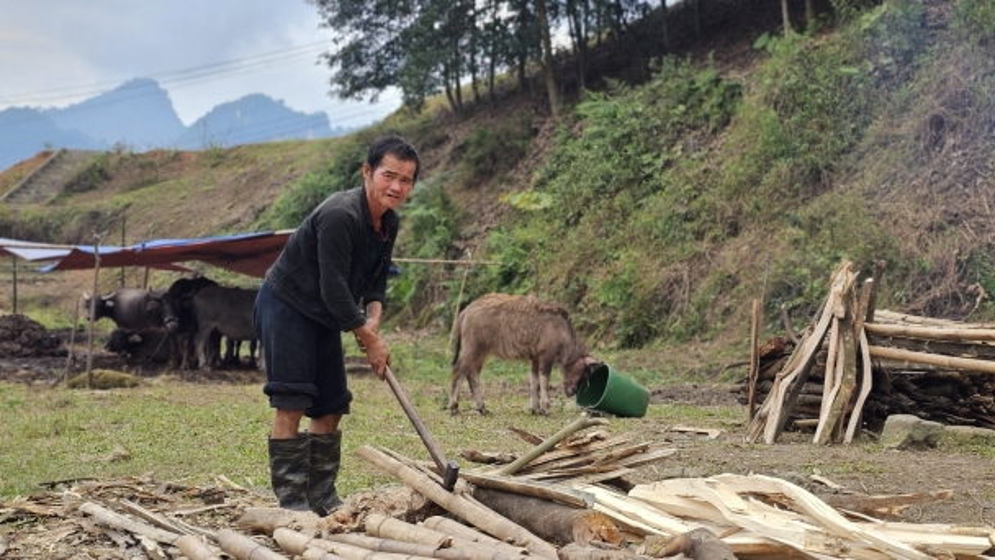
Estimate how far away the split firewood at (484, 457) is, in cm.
575.8
